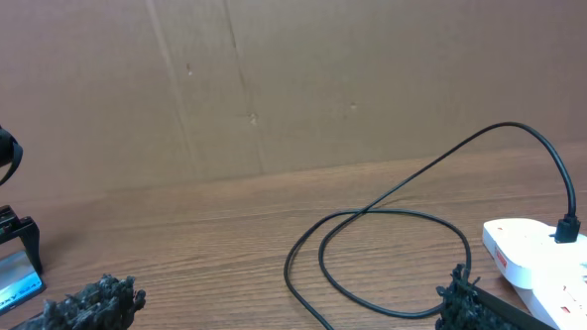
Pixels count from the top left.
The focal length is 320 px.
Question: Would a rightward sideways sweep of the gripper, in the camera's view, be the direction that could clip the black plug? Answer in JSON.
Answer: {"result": "yes"}

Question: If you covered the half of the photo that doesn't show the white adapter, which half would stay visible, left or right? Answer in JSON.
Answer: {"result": "right"}

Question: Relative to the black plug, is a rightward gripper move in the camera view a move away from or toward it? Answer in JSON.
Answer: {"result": "toward"}

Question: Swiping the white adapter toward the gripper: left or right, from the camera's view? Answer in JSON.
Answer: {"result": "left"}

